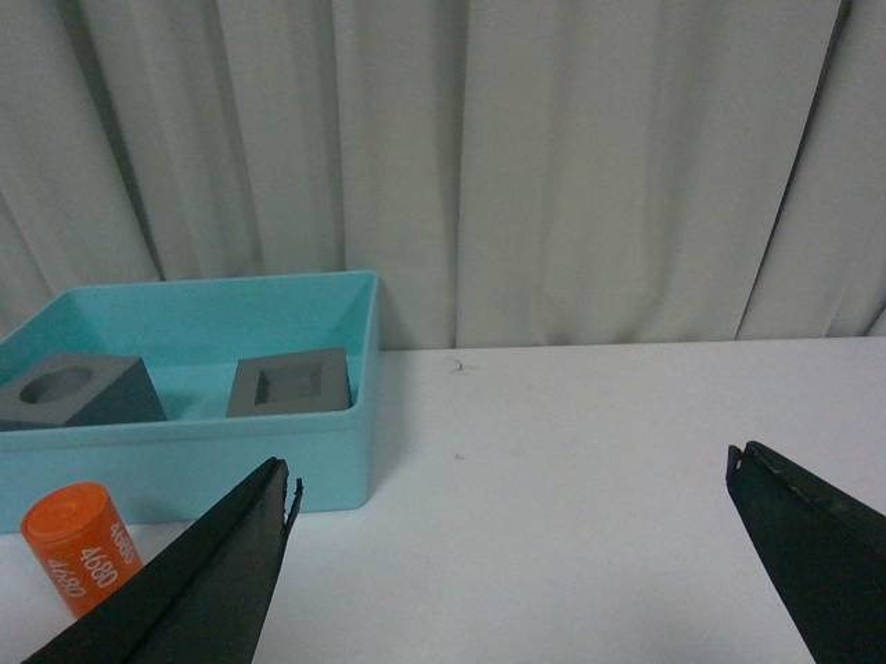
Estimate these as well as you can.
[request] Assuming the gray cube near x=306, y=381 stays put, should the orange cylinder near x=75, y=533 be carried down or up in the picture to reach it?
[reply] Up
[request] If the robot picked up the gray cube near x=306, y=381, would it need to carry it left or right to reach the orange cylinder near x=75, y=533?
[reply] Left
